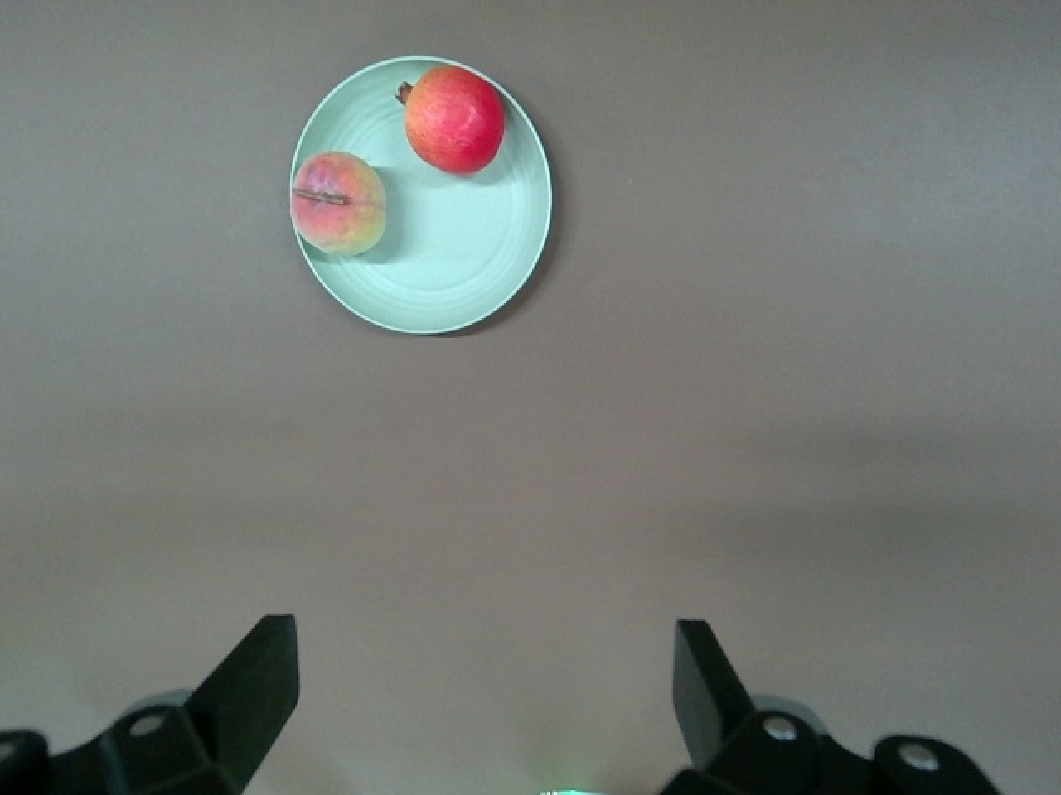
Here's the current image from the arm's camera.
For my depth test, please say which of the mint green plate and the pomegranate located at (455, 111) is the farther object.
A) the mint green plate
B) the pomegranate
Answer: A
Measure the width of the peach located at (337, 191) from the image.
A) 2 centimetres
B) 13 centimetres
C) 7 centimetres
D) 4 centimetres
Answer: C
Looking at the picture, what's the actual width of the pomegranate located at (455, 111)?
A) 4 centimetres
B) 8 centimetres
C) 5 centimetres
Answer: B
At what distance from the camera does the peach located at (337, 191) appear?
A) 104 centimetres
B) 36 centimetres
C) 73 centimetres
D) 51 centimetres
Answer: D
